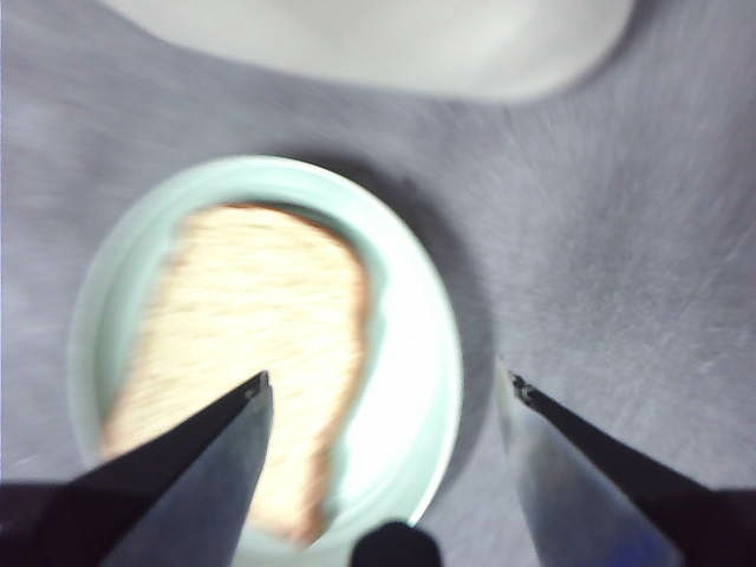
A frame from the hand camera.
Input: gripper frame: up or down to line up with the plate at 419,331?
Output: down
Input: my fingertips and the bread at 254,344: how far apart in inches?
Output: 5.2 inches
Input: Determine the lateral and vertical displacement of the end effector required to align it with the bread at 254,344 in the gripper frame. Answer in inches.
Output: left 2.4 inches, down 1.8 inches
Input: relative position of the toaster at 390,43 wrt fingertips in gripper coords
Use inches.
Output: right 0.1 inches, up 3.3 inches, forward 3.8 inches
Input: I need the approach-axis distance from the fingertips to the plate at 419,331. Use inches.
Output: 4.0 inches
